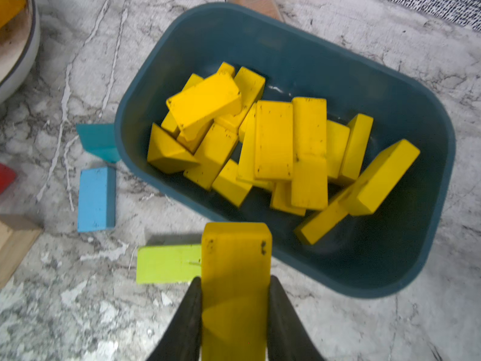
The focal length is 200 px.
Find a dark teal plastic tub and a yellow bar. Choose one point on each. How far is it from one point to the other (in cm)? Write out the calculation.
Dark teal plastic tub: at (368, 258), depth ≈ 16.8 cm
Yellow bar: at (235, 279), depth ≈ 7.9 cm
Offset across the image ≈ 11.4 cm
Depth offset = 16.8 − 7.9 = 8.9 cm
Straight-line distance = √(offset across the image² + depth offset²) = √(11.4² + 8.9²) = 14.5 cm
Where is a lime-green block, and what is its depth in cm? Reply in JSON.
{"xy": [167, 263], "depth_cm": 18.4}
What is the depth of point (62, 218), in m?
0.21
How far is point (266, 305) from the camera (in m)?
0.08
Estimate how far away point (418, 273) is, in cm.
13.2
